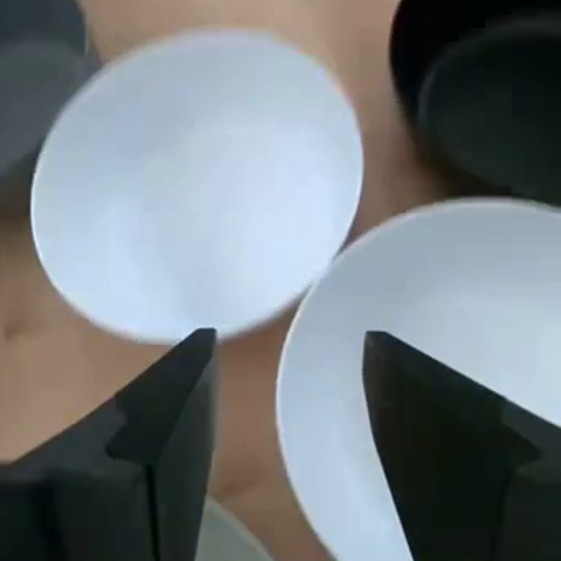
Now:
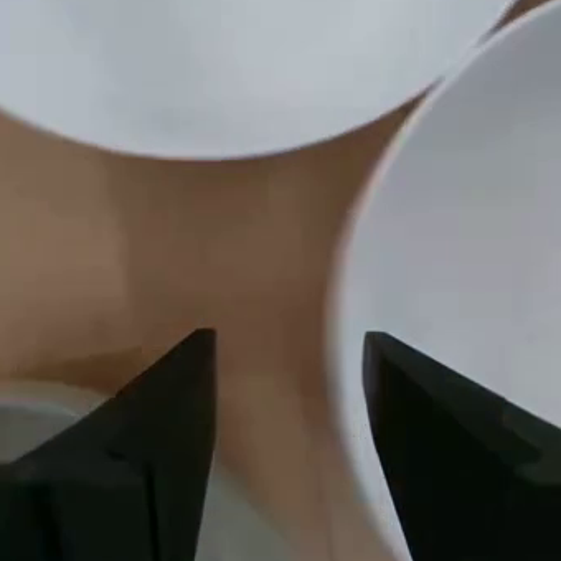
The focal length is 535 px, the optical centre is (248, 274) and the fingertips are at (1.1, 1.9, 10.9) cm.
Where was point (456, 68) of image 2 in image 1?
[325, 268]
